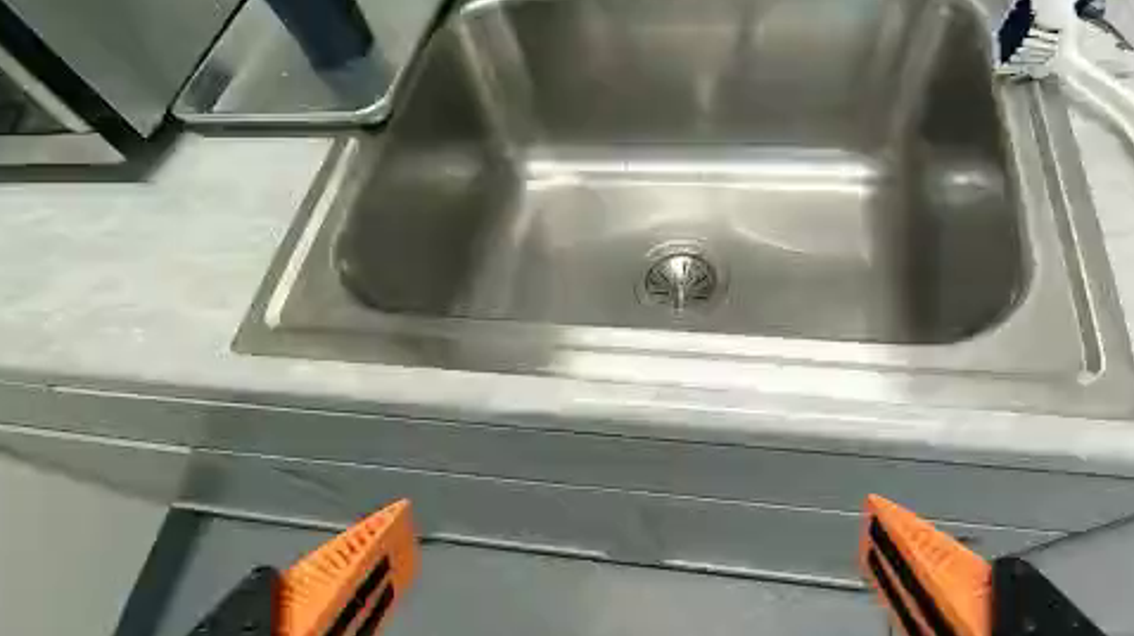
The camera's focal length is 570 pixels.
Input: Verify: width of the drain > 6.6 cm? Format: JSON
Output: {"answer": true}
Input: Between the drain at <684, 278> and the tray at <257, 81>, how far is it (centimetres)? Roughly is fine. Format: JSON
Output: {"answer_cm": 50}
